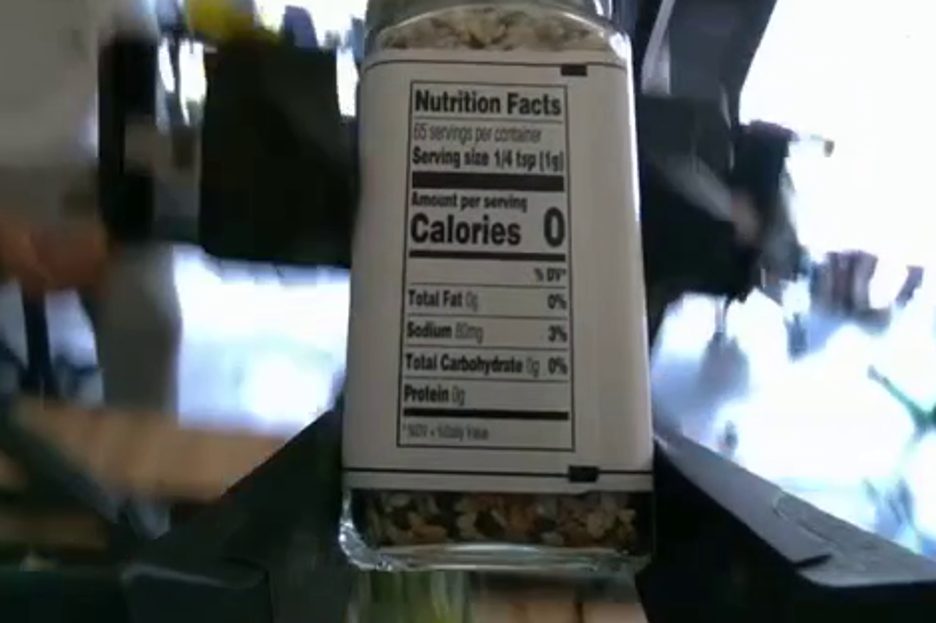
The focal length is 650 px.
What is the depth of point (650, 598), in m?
0.09
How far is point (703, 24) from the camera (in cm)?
268.8
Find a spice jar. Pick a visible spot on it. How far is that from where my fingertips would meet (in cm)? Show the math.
Where the fingertips would meet: at (486, 435), depth ≈ 10.9 cm
Spice jar: at (498, 401), depth ≈ 8.4 cm
Ahead = object depth − fingertip depth = 8.4 − 10.9 = -2.5 cm
Right of the fingertips ≈ -0.1 cm
Down from the fingertips ≈ -0.9 cm
Total distance = √(ahead² + right² + down²) = √((-2.5)² + (-0.1)² + (-0.9)²) = 2.7 cm
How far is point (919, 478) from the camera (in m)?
2.21
